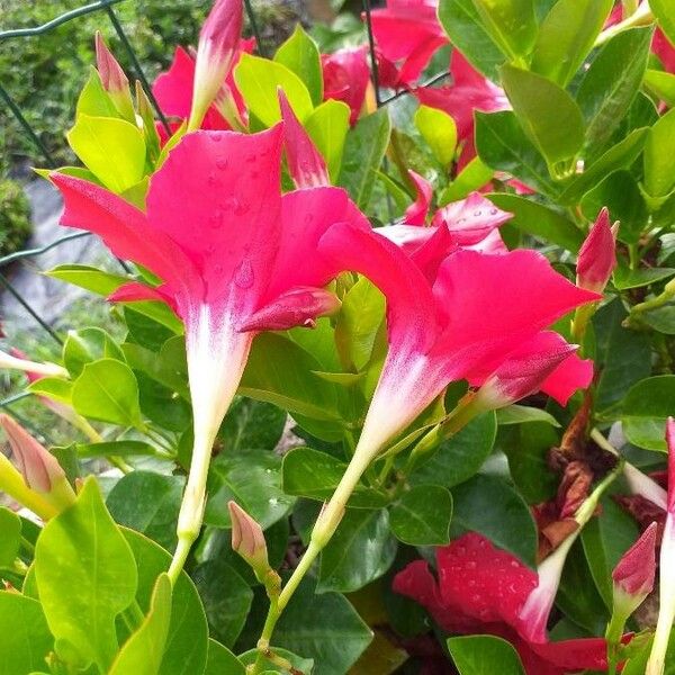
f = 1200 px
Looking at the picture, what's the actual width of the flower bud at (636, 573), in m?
0.008
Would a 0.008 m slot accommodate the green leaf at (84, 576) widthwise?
no
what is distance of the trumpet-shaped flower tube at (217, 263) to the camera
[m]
0.238
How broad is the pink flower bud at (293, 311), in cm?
0.7
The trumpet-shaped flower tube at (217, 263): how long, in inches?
3.4
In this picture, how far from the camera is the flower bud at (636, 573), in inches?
9.4
